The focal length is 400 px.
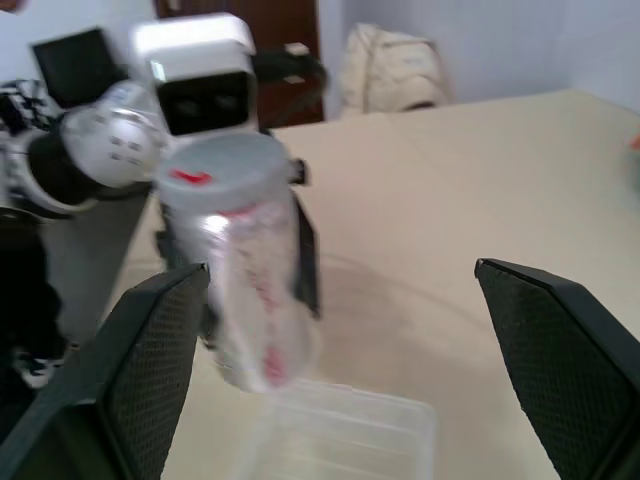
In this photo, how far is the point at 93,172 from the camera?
0.258 meters

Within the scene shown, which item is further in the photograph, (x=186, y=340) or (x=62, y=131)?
(x=62, y=131)

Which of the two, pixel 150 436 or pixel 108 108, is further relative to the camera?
pixel 108 108

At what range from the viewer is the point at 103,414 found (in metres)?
0.056

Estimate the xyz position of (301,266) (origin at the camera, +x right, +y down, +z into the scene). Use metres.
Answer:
(-0.005, 0.013, 0.175)

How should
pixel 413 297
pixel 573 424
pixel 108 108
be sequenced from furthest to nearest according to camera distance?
pixel 413 297 → pixel 108 108 → pixel 573 424

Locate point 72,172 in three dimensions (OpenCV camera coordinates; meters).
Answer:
(-0.160, -0.044, 0.261)

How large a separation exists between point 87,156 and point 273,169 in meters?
0.171

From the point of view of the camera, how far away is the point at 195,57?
0.154 metres

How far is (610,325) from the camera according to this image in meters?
0.065

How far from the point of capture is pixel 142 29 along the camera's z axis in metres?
0.152

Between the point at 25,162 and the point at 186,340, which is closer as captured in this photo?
the point at 186,340

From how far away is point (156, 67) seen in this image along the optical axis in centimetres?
15.1

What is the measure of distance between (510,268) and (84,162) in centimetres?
25.9

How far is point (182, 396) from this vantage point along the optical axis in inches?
3.32

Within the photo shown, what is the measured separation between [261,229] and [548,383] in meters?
0.098

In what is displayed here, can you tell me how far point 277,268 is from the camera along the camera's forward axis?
0.154m

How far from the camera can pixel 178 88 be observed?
15.6 cm

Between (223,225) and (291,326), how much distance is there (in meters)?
0.058

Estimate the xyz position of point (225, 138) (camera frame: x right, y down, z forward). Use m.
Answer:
(-0.037, -0.043, 0.169)

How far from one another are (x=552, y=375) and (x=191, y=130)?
16.2cm

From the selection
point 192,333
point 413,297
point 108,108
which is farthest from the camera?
point 413,297

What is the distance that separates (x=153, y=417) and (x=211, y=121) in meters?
0.137
